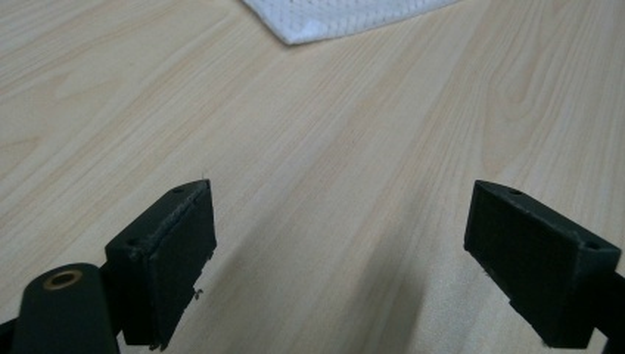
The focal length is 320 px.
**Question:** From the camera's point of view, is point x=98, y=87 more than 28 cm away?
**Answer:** no

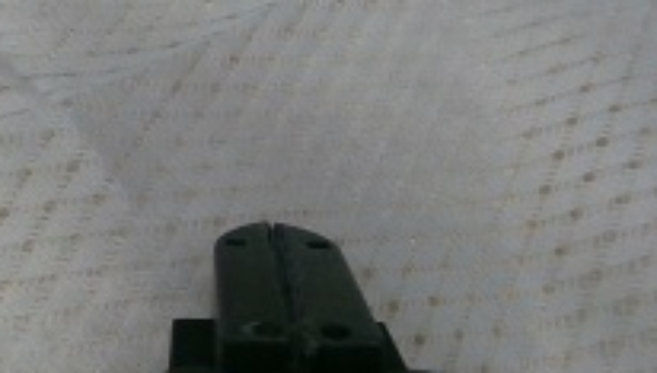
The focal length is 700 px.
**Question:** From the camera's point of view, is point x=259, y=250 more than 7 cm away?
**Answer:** yes

